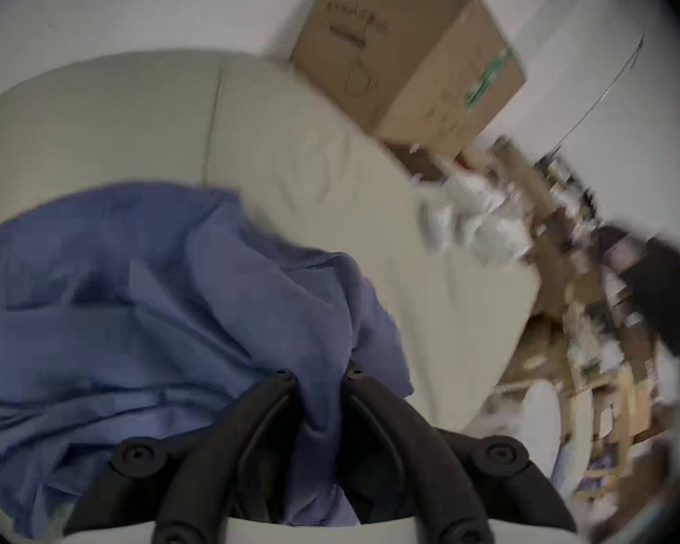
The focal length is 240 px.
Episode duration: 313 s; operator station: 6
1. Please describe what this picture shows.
A black gripper holds part of a piece of blue fabric lying on a pale padded surface, with a cardboard box and assorted clutter in the background.
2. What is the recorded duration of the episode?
The recorded duration of the episode is 313 s.
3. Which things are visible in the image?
Blue fabric, black gripper, pale padded surface, cardboard box, white crumpled items, background clutter
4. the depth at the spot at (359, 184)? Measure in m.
approx. 0.383 metres
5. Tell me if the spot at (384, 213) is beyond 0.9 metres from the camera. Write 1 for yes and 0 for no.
0
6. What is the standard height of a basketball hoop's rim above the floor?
The rim of a standard basketball hoop is 10 feet, or about 3.05 metres, above the floor.
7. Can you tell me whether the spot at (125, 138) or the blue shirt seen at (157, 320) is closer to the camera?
the blue shirt seen at (157, 320)
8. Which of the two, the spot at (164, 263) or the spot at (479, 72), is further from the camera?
the spot at (479, 72)
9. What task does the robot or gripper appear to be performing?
Picking up or handling fabric
